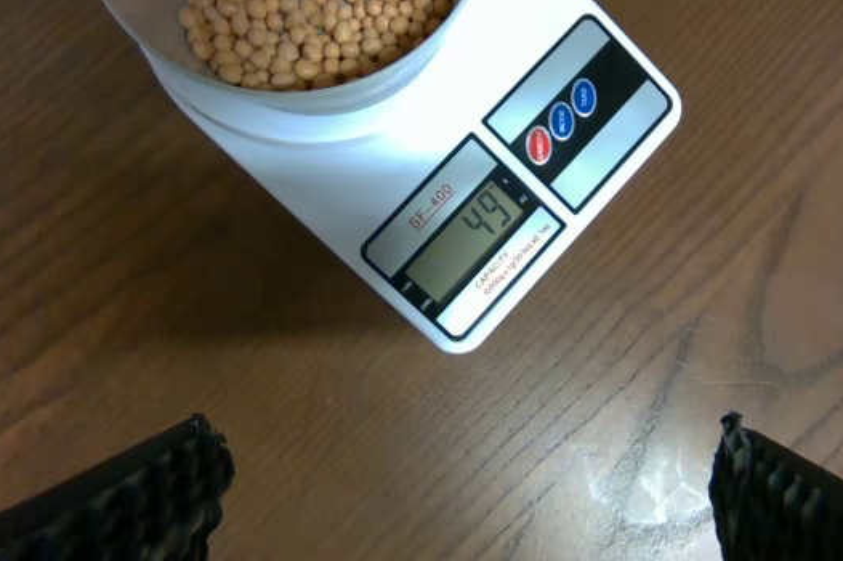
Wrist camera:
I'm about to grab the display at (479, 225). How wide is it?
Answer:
1.8 centimetres
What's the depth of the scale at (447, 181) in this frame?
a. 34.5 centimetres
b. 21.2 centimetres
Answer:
b. 21.2 centimetres
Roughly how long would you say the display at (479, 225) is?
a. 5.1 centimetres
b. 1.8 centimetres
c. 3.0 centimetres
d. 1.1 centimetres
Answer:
a. 5.1 centimetres
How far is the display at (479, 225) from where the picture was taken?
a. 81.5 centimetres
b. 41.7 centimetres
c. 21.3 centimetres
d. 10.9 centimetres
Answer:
c. 21.3 centimetres
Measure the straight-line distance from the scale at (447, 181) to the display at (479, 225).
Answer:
2.2 centimetres
